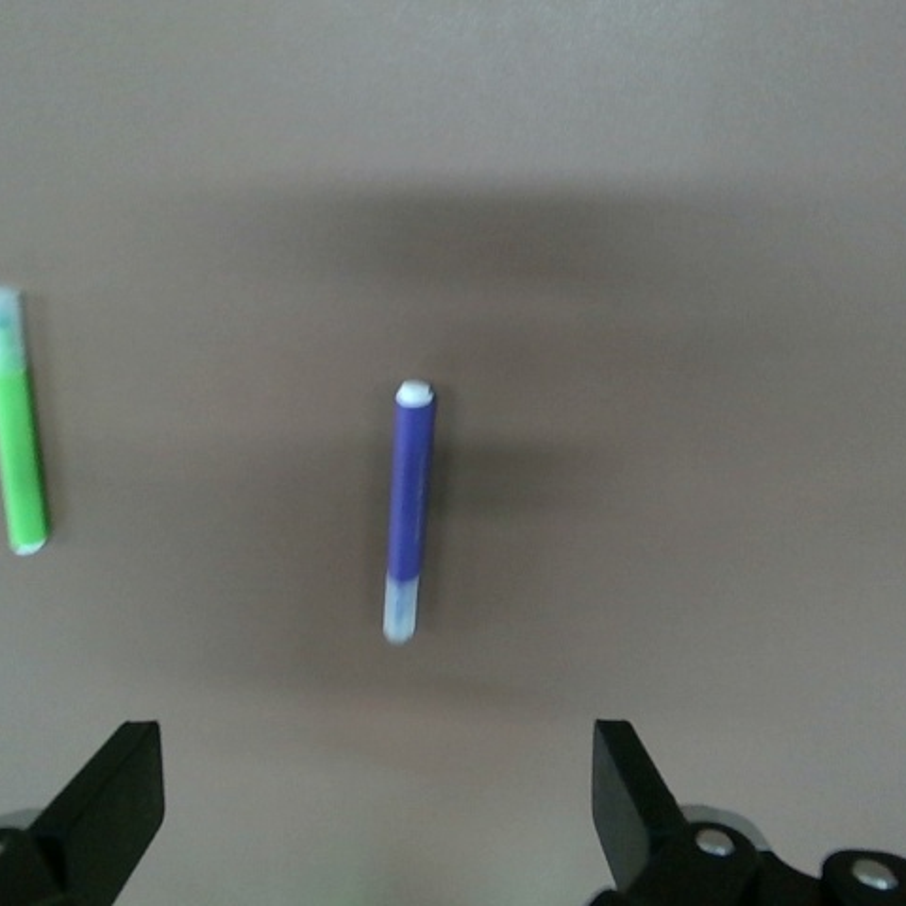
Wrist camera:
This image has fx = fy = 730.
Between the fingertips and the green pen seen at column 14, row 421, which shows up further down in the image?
the fingertips
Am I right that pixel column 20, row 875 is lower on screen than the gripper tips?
yes
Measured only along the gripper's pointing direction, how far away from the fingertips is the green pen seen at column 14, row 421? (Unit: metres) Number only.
0.174
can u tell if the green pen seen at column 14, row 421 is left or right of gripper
left
